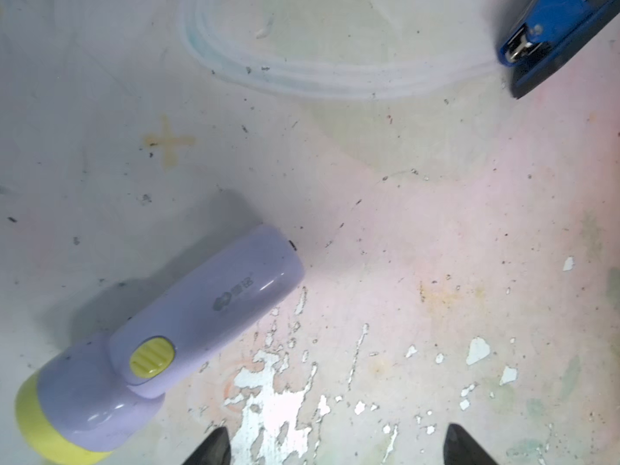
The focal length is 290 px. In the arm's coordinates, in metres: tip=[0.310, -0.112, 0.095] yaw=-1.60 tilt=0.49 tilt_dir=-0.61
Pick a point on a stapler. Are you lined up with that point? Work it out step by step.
Stapler: at (568, 12)
Going straight down, the gripper lands at: (297, 345)
Offset right in the image ≈ 0.157 m
Offset up in the image ≈ 0.185 m
Image right, in the arm's axes = (cos(yaw), sin(yaw)) = (cos(-1.60), sin(-1.60)) = (-0.029, -1.000)
Image up, in the arm's axes = (-sin(yaw), cos(yaw)) = (1.000, -0.029)
Move = offset right × image right + offset up × image up = 0.157 × (-0.029, -1.000) + 0.185 × (1.000, -0.029) = (0.180, -0.162) m
Target = tip + move = (0.310, -0.112) + (0.180, -0.162) = (0.490, -0.274) m
Length of the move = √(0.180² + (-0.162)²) = 0.242 m
Lined up (within 0.02 m)? 0.242 ≥ 0.02, so no
